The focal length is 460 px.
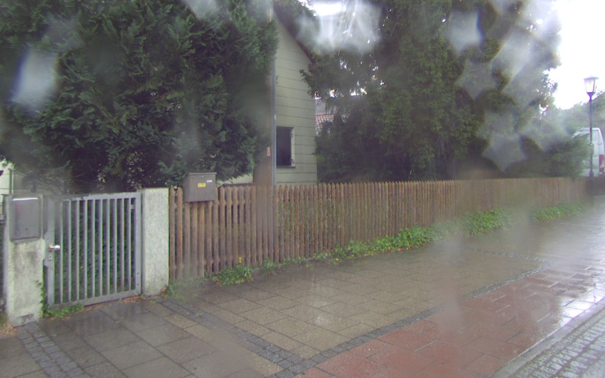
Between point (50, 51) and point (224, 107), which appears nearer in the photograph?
point (50, 51)

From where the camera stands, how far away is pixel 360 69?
11.5m

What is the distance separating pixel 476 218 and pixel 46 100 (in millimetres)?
8399

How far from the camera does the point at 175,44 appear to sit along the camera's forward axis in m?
4.54

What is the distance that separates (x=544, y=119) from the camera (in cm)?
1508

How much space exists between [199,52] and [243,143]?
1265 millimetres

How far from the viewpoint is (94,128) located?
4.57 m

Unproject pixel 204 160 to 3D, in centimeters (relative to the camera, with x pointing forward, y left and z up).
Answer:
(565, 122, 34)

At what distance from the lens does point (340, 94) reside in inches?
448

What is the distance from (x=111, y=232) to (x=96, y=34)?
235cm

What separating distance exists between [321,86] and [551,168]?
7721mm

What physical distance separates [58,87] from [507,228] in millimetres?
9519

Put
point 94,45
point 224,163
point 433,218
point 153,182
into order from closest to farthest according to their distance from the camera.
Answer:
point 94,45, point 153,182, point 224,163, point 433,218

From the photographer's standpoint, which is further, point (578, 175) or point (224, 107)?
point (578, 175)

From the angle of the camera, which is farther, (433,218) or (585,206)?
(585,206)

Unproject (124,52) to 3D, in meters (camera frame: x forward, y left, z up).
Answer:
(4.39, 1.76, 1.30)

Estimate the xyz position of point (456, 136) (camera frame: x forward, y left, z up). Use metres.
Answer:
(10.47, -3.34, 1.13)

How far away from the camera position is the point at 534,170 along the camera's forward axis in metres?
15.2

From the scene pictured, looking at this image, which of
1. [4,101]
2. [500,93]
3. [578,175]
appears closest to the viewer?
[4,101]

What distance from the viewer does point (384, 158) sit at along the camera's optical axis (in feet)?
48.6

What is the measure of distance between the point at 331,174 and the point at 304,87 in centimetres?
337

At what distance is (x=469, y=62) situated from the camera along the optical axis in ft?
39.5

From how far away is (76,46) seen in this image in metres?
4.23
